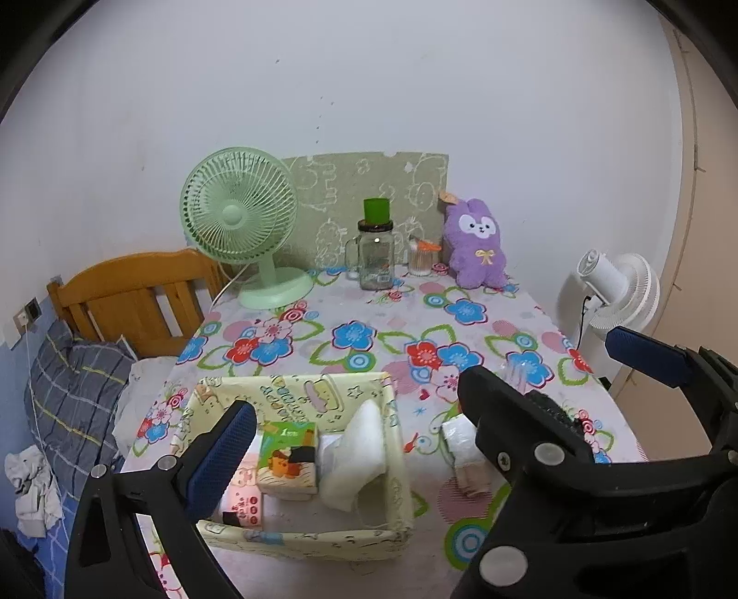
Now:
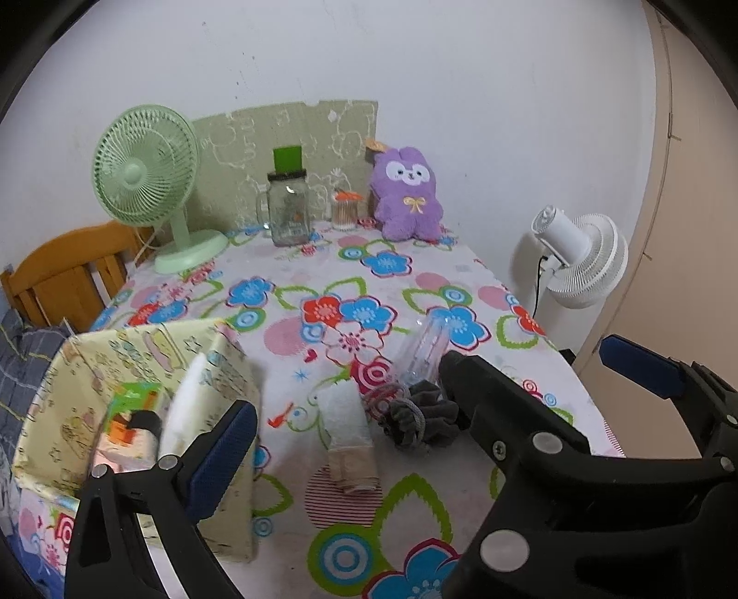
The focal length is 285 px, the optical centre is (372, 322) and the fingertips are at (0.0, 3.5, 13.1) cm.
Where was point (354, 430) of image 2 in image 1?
[473, 451]
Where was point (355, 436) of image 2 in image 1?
[474, 455]
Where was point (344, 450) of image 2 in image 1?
[467, 465]
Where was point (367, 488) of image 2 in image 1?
[483, 491]
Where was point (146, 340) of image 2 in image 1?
[307, 387]
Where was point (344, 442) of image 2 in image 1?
[466, 460]
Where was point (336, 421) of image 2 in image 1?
[460, 445]
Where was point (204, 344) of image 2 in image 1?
[366, 392]
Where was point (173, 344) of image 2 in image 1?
[336, 392]
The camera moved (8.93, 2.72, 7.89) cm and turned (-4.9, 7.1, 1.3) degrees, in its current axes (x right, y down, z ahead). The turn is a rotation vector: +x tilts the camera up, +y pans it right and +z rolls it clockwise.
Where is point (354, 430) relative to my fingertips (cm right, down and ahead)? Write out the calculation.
Match in image 1: (473, 451)
Lens distortion: too large to triangulate
Depth ≈ 20.6 cm
Right of the camera ≈ -1.3 cm
Down from the camera ≈ 8.3 cm
Offset = (right, down, depth) − fingertips = (-1.3, 8.3, 20.6) − (0.0, 3.5, 13.1) = (-1.3, 4.8, 7.5) cm
Would the fingertips close on that exact spot? no
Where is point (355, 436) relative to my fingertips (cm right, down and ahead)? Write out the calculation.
Match in image 1: (474, 455)
Lens distortion: too large to triangulate
Depth ≈ 20.3 cm
Right of the camera ≈ -1.2 cm
Down from the camera ≈ 8.6 cm
Offset = (right, down, depth) − fingertips = (-1.2, 8.6, 20.3) − (0.0, 3.5, 13.1) = (-1.2, 5.1, 7.2) cm
Would the fingertips close on that exact spot? no
